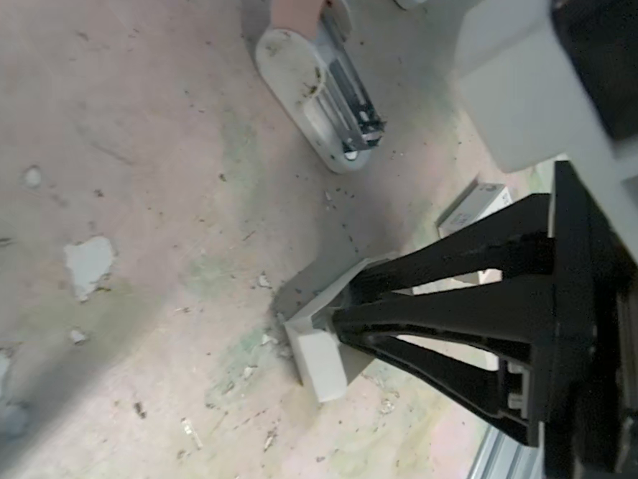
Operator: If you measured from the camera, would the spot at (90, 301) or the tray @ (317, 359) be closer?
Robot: spot at (90, 301)
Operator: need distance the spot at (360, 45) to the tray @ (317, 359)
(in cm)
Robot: 12.9
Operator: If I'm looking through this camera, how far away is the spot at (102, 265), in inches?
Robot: 5.2
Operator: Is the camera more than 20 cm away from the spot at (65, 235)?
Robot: no
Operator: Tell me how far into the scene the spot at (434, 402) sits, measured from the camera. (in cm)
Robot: 25.6
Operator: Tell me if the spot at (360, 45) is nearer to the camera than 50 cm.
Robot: yes
